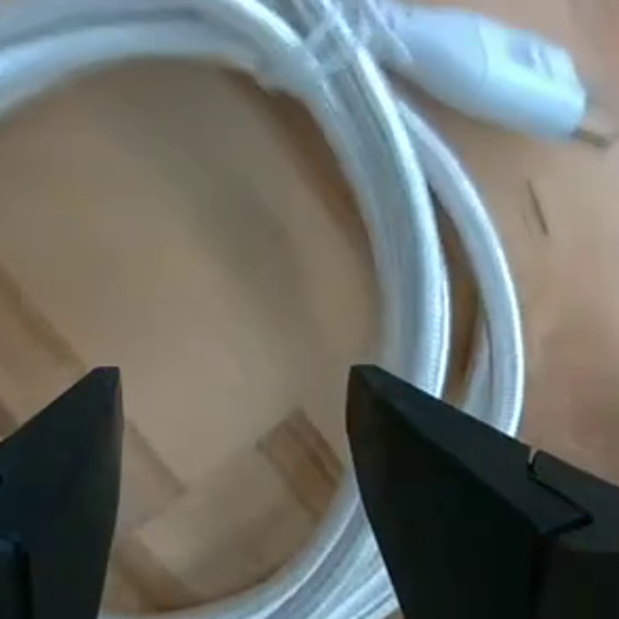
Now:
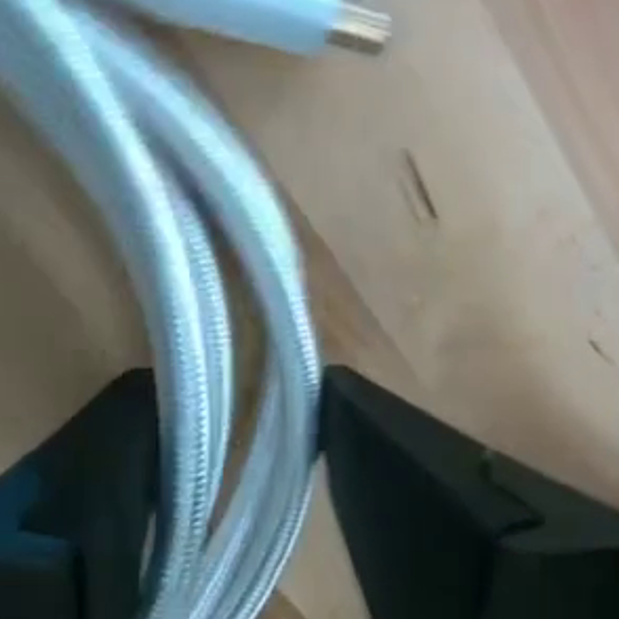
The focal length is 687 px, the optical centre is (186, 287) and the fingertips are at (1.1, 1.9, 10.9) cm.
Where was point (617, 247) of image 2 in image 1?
out of view
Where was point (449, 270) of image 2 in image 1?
[557, 278]
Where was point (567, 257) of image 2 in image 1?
out of view
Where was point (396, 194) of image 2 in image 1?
[517, 214]
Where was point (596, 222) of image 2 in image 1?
out of view
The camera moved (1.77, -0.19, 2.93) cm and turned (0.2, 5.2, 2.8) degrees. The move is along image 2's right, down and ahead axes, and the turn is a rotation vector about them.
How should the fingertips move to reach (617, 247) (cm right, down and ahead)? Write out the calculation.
Same point in image 1: out of view, so can't triangulate
Depth by eye ~ 11.8 cm
Right of the camera = (x - centre x) * depth / focal length = (617 - 186) * 11.8 / 687 = 7.4 cm
Down from the camera = (y - centre y) * depth / focal length = (247 - 287) * 11.8 / 687 = -0.7 cm
Offset = (right, down, depth) - fingertips = (7.4, -0.7, 11.8) - (1.1, 1.9, 10.9) = (6.3, -2.6, 0.9) cm
Between the fingers? no
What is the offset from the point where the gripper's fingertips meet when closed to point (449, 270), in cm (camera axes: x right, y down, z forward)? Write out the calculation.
Same point in image 1: (557, 278)
Lens distortion: small, but there's too little parallax to triangulate reliably
Depth by eye ~ 11.1 cm
Right of the camera = (x - centre x) * depth / focal length = (449 - 186) * 11.1 / 687 = 4.2 cm
Down from the camera = (y - centre y) * depth / focal length = (270 - 287) * 11.1 / 687 = -0.3 cm
Offset = (right, down, depth) - fingertips = (4.2, -0.3, 11.1) - (1.1, 1.9, 10.9) = (3.1, -2.2, 0.2) cm
Between the fingers? no
